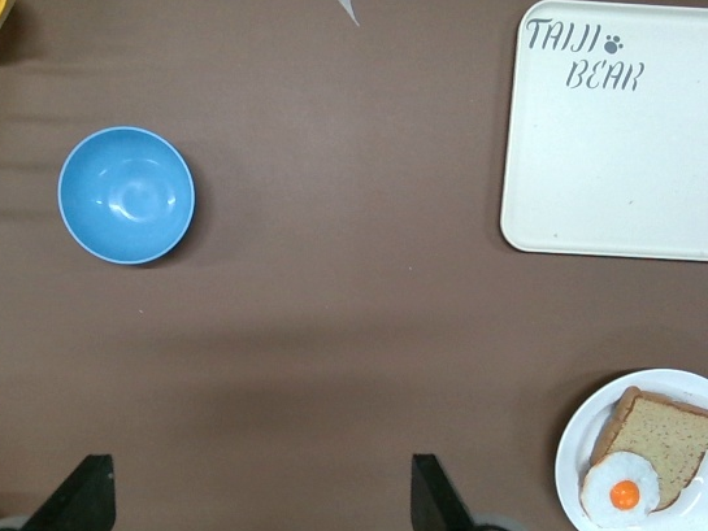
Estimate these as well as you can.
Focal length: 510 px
### How wide is the egg near (620, 490) from the gripper's point of view, in meters? Format: JSON
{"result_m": 0.081}

### How far does the egg near (620, 490) lie from the point of view of this shot, in meters? Format: JSON
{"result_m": 0.549}

### I'd like the distance from the camera to the white plate near (608, 151). In meters, please. Format: JSON
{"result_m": 0.547}

